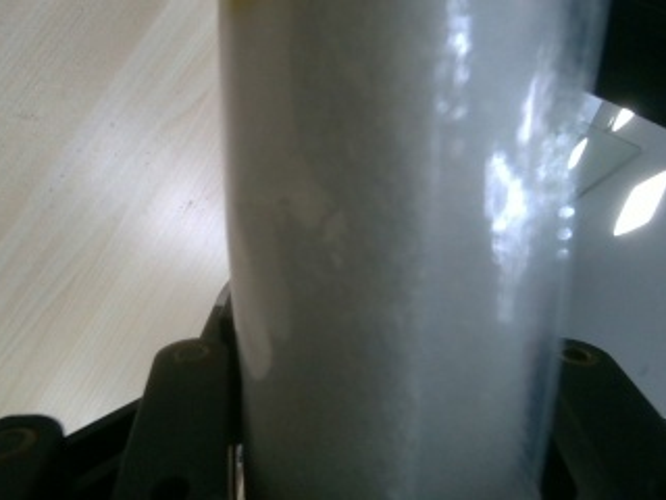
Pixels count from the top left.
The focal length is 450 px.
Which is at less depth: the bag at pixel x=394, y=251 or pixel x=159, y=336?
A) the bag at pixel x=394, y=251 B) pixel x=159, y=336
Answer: A
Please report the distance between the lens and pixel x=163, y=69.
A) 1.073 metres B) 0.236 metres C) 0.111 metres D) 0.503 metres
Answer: B
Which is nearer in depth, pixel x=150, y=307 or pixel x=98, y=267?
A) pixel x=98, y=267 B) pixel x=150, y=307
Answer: A
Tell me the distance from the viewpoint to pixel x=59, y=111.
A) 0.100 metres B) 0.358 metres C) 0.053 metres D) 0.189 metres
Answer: D
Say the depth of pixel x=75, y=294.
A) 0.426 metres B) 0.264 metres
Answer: B
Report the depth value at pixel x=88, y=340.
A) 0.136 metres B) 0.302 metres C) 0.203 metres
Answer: B
